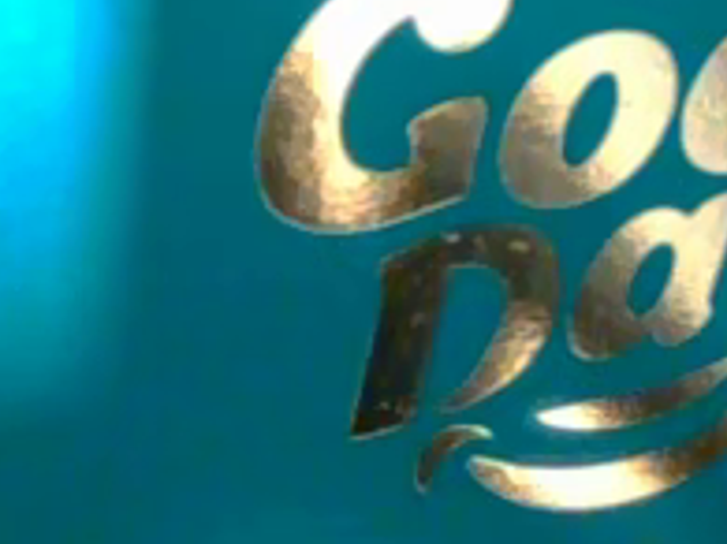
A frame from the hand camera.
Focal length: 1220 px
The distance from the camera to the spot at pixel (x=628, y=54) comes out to 2.6 inches.
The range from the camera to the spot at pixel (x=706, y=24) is 2.7 inches.
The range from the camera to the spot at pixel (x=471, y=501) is 2.9 inches.
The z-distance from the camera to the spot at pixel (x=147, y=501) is 2.7 inches.
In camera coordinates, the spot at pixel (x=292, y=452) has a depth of 2.7 inches.
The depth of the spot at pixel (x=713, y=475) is 3.1 inches.
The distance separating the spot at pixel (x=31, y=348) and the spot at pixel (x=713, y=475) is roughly 1.7 inches.
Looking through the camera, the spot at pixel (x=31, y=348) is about 2.5 inches away.
